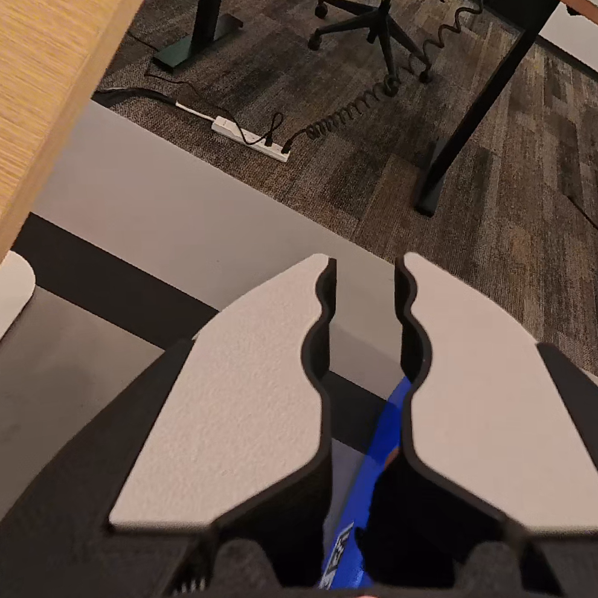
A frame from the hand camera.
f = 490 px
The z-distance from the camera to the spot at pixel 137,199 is 16.1 in.
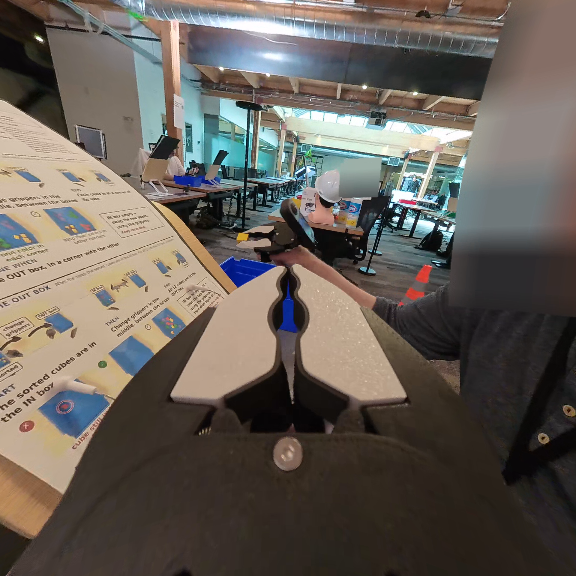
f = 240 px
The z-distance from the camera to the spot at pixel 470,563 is 1.4 in.
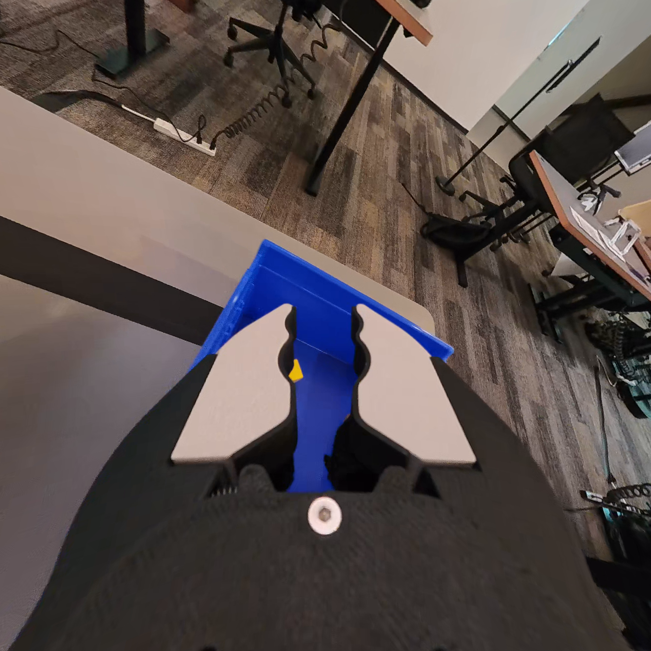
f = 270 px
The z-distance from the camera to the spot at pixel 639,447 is 93.8 in.
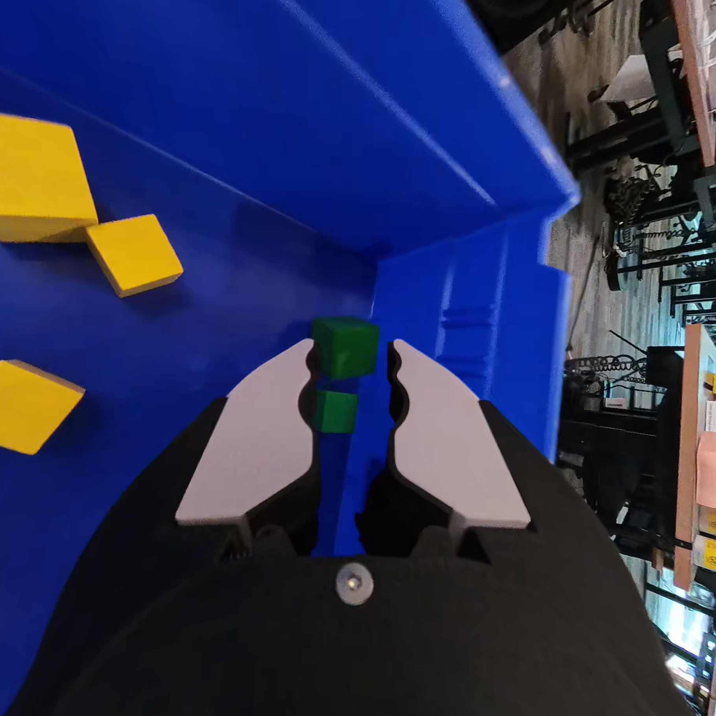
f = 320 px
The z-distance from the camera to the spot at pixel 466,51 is 3.3 in.
